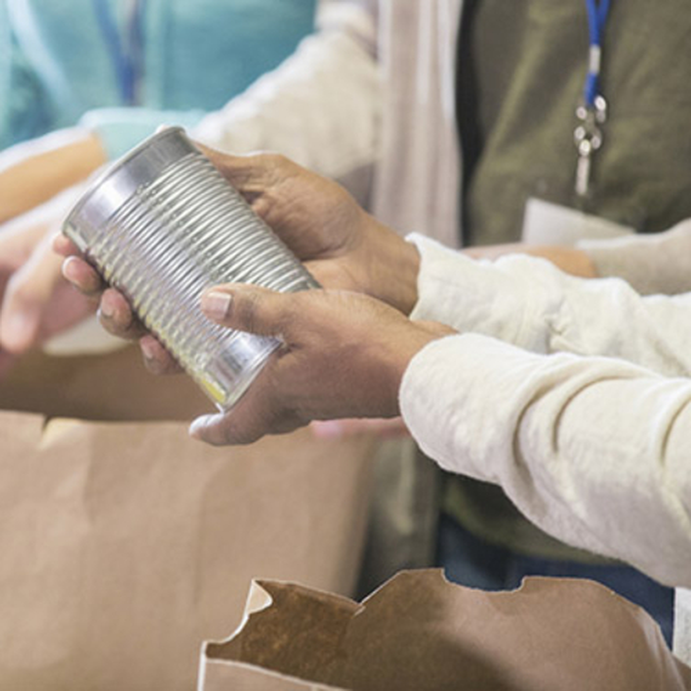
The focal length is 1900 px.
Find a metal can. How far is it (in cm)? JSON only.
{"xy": [183, 254], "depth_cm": 89.8}
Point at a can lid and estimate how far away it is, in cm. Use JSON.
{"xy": [125, 181], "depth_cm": 89.6}
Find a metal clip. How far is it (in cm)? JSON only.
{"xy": [588, 140], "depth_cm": 119.6}
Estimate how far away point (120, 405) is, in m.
1.160
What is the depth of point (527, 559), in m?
1.242
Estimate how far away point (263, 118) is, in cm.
127.7
